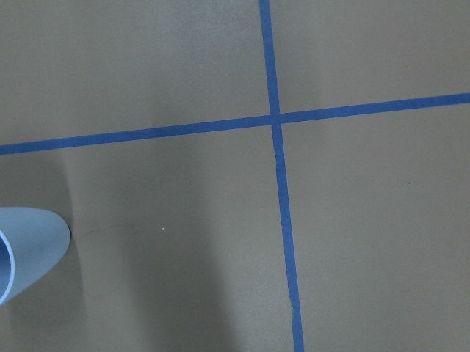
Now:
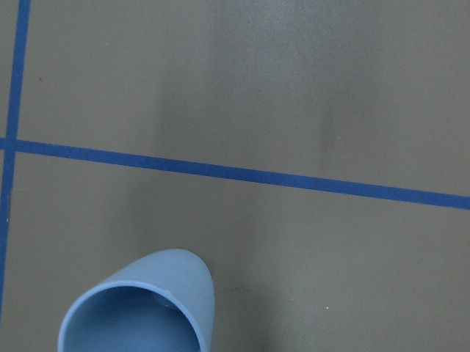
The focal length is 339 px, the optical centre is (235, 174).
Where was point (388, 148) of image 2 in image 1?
[178, 96]
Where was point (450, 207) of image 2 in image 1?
[235, 128]
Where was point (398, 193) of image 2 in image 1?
[195, 128]
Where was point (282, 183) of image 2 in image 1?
[107, 141]
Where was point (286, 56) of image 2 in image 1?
[86, 45]
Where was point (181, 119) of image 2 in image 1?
[19, 111]
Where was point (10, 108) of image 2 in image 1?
out of view
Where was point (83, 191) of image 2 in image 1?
out of view
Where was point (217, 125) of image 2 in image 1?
[48, 109]
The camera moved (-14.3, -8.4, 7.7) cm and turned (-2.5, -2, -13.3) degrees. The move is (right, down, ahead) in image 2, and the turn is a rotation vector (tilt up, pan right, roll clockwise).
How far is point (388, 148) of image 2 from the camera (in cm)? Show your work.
Match in image 1: (178, 96)
Lens distortion: small
Corrected for the turn = (178, 96) rotated by (2.5, 2, 13.3) degrees = (211, 71)
Shift in x = 211 - 388 = -177 px
Pixels from centre = 211 - 235 = -24 px
Depth = (focal length · move right - pixels from centre · move ahead) / shift = (339 · (-14.3) - (-24) · 7.7) / (-177) = (-4847.7 - (-184.8)) / (-177) = -4662.9 / (-177) = 26.3 cm
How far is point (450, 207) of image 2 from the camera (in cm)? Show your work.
Match in image 1: (235, 128)
Lens distortion: small
Corrected for the turn = (235, 128) rotated by (2.5, 2, 13.3) degrees = (259, 116)
Shift in x = 259 - 450 = -191 px
Pixels from centre = 259 - 235 = 24 px
Depth = (focal length · move right - pixels from centre · move ahead) / shift = (339 · (-14.3) - 24 · 7.7) / (-191) = (-4847.7 - 184.8) / (-191) = -5032.5 / (-191) = 26.3 cm
